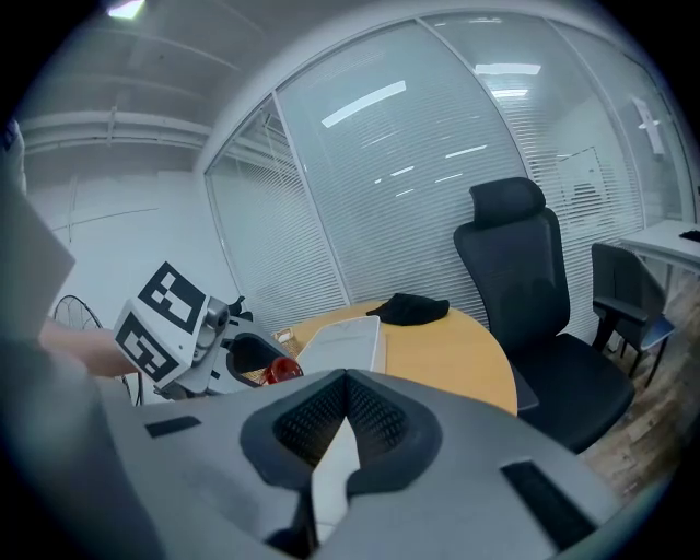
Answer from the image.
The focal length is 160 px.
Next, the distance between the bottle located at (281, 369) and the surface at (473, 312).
About 86.0 centimetres apart.

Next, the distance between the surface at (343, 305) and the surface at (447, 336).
About 64.8 centimetres apart.

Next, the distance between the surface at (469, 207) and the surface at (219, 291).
About 185.7 centimetres apart.

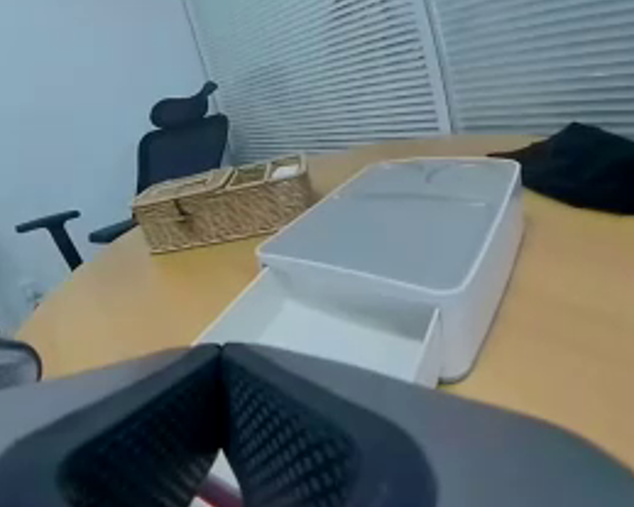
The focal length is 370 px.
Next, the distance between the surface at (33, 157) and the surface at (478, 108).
About 158.9 centimetres apart.

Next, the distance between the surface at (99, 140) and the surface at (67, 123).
About 15.8 centimetres apart.

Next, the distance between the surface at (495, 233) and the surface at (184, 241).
About 46.1 centimetres apart.

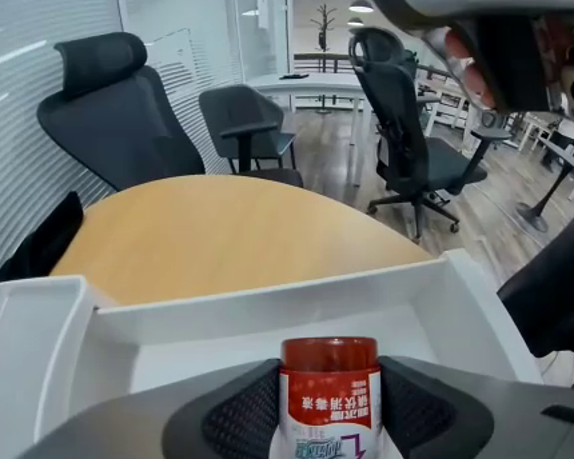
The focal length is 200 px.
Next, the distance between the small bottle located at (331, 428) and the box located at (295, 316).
About 6.6 centimetres apart.

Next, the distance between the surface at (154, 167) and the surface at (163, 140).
About 12.4 centimetres apart.

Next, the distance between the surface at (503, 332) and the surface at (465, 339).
About 2.3 centimetres apart.

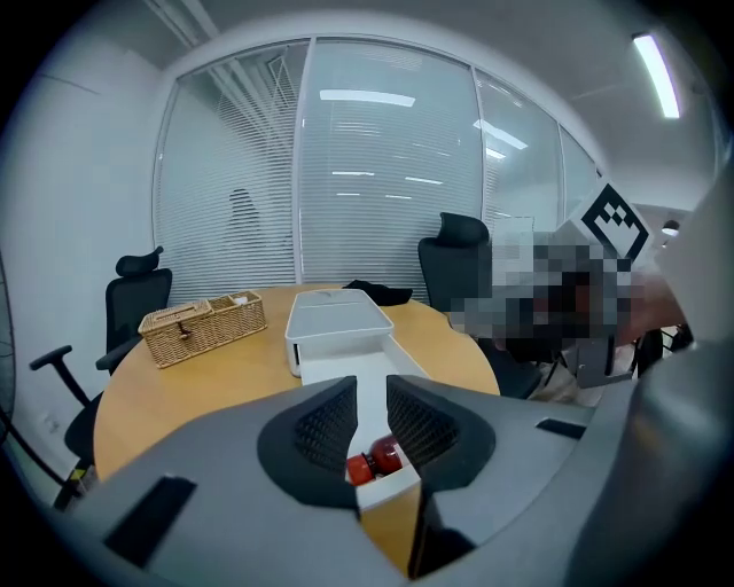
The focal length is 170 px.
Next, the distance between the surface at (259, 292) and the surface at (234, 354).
About 47.1 centimetres apart.

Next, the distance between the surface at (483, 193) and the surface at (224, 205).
About 147.8 centimetres apart.

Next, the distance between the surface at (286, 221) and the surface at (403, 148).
About 71.9 centimetres apart.

